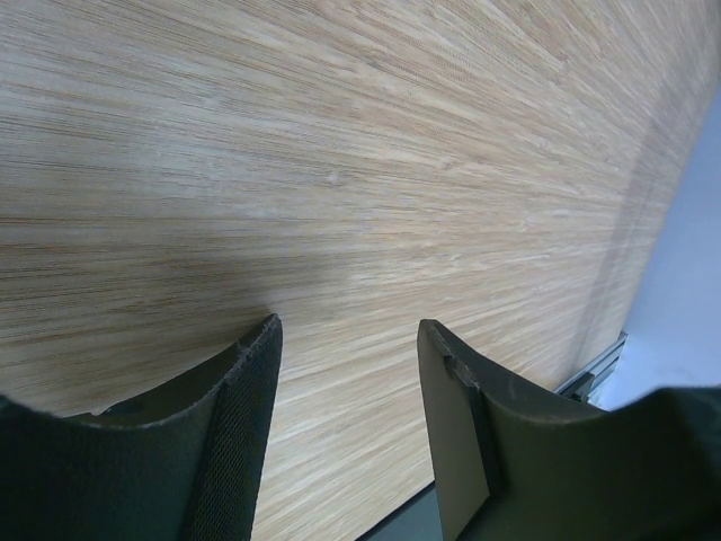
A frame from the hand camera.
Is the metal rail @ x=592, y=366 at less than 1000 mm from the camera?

yes

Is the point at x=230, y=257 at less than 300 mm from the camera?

yes

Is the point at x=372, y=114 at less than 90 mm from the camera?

no

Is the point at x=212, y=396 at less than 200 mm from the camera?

yes

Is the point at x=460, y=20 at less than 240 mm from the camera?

yes

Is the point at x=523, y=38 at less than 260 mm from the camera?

yes

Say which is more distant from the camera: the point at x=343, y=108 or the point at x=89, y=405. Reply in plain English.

I think the point at x=343, y=108.

